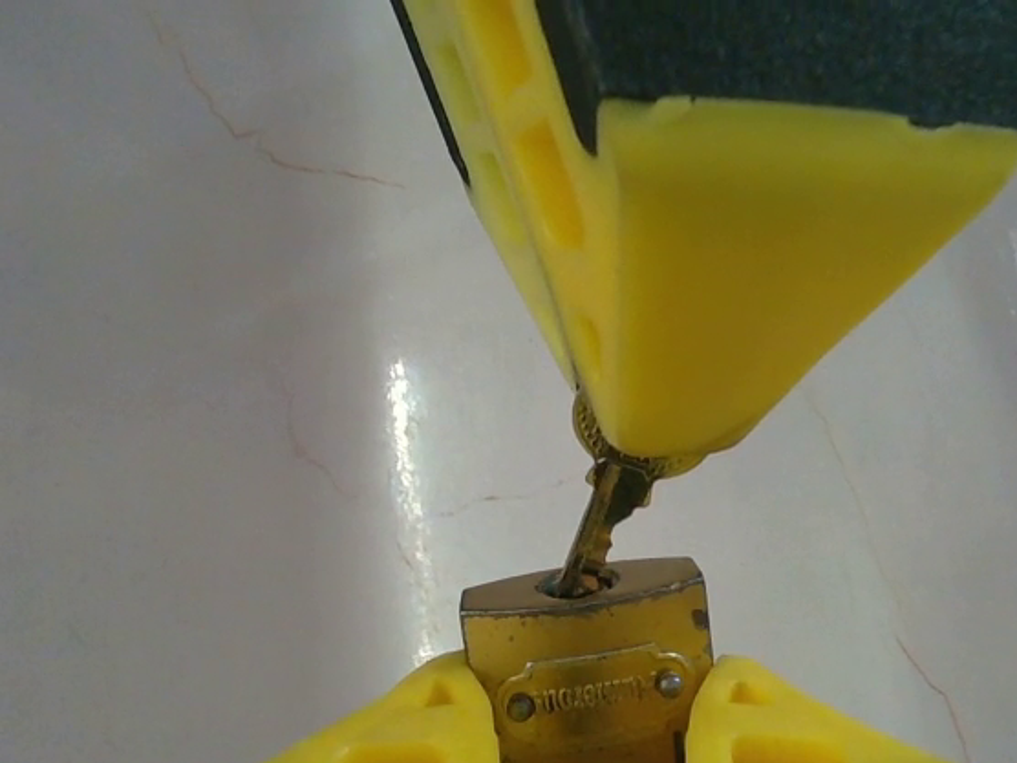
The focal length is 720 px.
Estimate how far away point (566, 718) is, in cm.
8.3
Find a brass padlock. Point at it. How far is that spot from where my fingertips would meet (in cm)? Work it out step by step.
Where the fingertips would meet: pixel (598, 705), depth ≈ 9.4 cm
Brass padlock: pixel (591, 677), depth ≈ 8.2 cm
Ahead = object depth − fingertip depth = 8.2 − 9.4 = -1.2 cm
Right of the fingertips ≈ -0.1 cm
Down from the fingertips ≈ -0.7 cm
Distance = √(ahead² + right² + down²) = √((-1.2)² + (-0.1)² + (-0.7)²) = 1.4 cm
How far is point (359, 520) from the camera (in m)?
0.24
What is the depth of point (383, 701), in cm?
8.0
